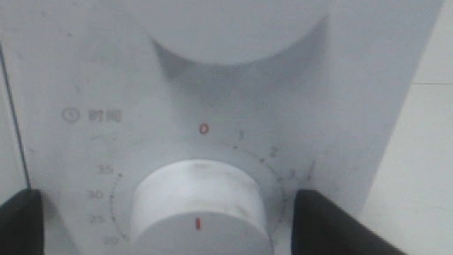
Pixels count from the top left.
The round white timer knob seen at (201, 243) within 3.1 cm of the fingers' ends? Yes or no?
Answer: yes
